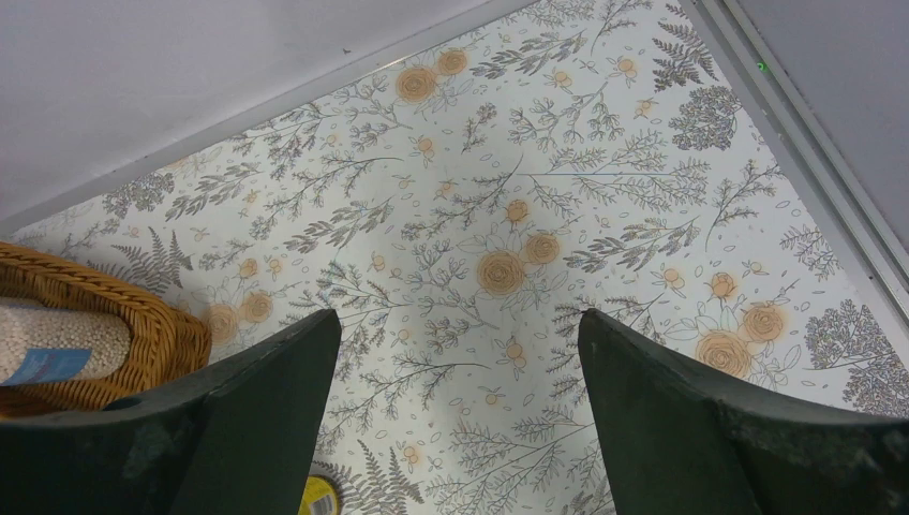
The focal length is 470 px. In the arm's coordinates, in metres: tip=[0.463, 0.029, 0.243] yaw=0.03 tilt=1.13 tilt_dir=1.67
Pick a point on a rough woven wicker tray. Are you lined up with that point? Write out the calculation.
Rough woven wicker tray: pixel (172, 338)
Spot straight below the gripper: (506, 357)
Gap right in the picture ≈ -0.258 m
Gap up in the picture ≈ 0.015 m
Picture right, in the arm's axes = (cos(yaw), sin(yaw)) = (cos(0.03), sin(0.03)) = (1.000, 0.030)
Picture up, in the arm's axes = (-sin(yaw), cos(yaw)) = (-0.030, 1.000)
Move = gap right × picture right + gap up × picture up = -0.258 × (1.000, 0.030) + 0.015 × (-0.030, 1.000) = (-0.258, 0.007) m
Target = tip + move = (0.463, 0.029) + (-0.258, 0.007) = (0.205, 0.036) m
Distance to move = √((-0.258)² + 0.007²) = 0.258 m
Lined up (within 0.02 m)? 0.258 ≥ 0.02, so no
